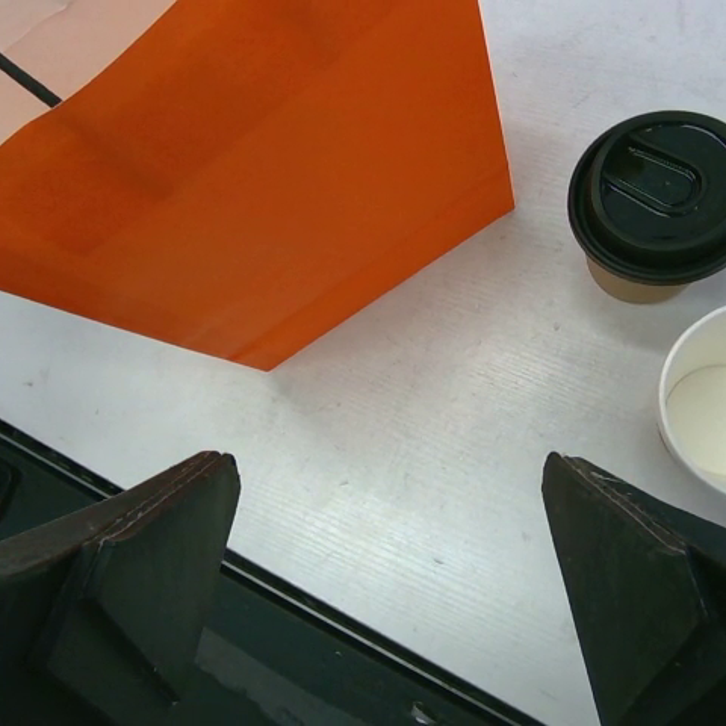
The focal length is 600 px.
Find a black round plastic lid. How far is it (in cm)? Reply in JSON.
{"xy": [667, 192], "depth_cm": 27.5}
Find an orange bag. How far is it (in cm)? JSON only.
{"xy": [274, 158], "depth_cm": 23.1}
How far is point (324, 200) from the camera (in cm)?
27.3
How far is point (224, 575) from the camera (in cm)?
41.1
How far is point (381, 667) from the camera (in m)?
0.371
